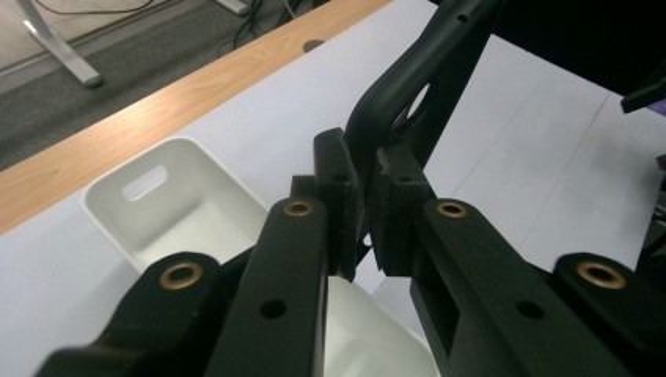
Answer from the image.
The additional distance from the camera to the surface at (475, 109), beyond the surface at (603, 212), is 8.0 centimetres.
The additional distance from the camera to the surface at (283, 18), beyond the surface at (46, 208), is 130.6 centimetres.
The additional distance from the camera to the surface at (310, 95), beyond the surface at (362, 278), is 14.0 centimetres.
